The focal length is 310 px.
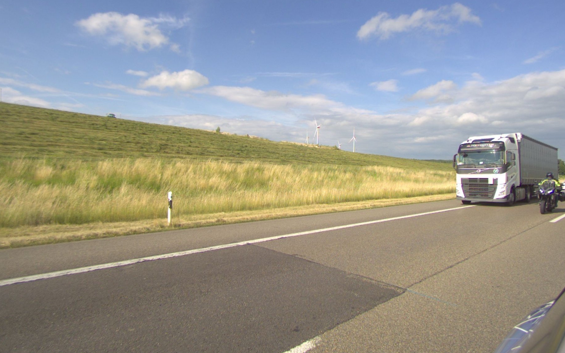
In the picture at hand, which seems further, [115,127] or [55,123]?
[115,127]

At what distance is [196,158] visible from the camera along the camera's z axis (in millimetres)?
35166

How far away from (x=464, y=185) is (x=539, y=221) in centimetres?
699

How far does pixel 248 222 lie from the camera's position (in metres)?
10.3

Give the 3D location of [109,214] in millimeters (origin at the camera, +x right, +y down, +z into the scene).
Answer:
(-6034, 1293, 10638)

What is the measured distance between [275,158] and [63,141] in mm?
27063

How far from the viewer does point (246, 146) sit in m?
57.7

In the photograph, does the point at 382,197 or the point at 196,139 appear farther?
the point at 196,139

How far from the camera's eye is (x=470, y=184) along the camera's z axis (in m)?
17.1

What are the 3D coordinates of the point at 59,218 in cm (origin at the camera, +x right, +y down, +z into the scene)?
(-708, 130, 965)

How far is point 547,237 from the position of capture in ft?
25.1

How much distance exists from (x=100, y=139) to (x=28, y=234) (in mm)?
31605

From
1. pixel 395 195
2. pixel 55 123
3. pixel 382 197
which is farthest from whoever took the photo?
pixel 55 123

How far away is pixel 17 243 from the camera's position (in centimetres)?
663

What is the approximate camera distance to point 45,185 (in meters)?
13.2

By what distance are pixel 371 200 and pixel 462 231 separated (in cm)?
1138

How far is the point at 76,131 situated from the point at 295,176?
30011mm

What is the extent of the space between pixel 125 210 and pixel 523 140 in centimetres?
2072

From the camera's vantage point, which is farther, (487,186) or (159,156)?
(159,156)

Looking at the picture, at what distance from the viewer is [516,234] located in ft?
26.6

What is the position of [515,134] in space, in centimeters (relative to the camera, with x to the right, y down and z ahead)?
(1283, -225, 1718)

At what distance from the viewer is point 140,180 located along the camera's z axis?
1934 cm

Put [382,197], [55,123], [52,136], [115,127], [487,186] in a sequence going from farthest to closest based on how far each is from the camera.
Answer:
1. [115,127]
2. [55,123]
3. [52,136]
4. [382,197]
5. [487,186]
